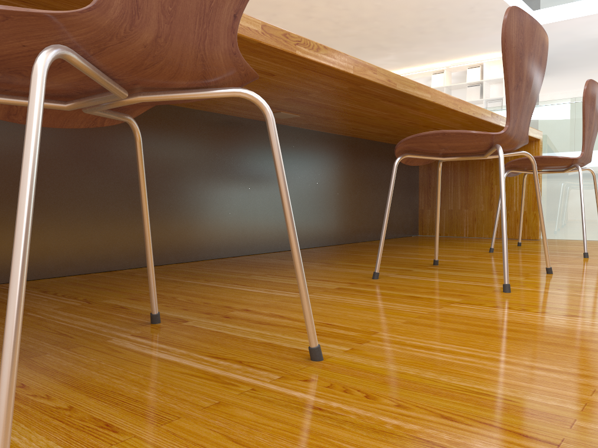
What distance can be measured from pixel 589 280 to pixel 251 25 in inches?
44.0

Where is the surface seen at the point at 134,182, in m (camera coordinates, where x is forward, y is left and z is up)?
(1.72, 0.54, 0.14)

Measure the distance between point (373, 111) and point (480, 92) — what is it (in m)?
8.22

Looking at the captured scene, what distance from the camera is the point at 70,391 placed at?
601mm

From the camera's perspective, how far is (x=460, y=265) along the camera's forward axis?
1769 mm

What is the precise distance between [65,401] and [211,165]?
147 cm

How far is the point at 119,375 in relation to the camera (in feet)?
2.15

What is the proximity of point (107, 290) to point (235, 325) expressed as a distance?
0.52m

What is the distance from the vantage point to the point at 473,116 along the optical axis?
2110 mm

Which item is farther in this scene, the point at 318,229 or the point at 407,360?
the point at 318,229

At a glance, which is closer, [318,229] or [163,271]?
[163,271]

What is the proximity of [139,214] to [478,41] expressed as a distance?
7.90 metres

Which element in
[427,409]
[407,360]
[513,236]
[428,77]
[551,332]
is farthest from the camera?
[428,77]

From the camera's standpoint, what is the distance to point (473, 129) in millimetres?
2482

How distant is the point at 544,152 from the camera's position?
3000 mm

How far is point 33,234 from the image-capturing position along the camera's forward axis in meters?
1.47

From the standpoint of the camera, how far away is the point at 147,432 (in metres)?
0.49

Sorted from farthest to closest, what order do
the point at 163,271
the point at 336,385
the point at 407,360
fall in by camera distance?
the point at 163,271
the point at 407,360
the point at 336,385

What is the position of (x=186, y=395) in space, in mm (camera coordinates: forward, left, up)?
(586, 126, -192)

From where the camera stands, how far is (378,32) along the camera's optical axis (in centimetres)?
807

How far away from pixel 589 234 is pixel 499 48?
6724 mm

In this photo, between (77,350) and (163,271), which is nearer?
(77,350)

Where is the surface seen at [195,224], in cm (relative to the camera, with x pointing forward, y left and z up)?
(193, 38, 0)
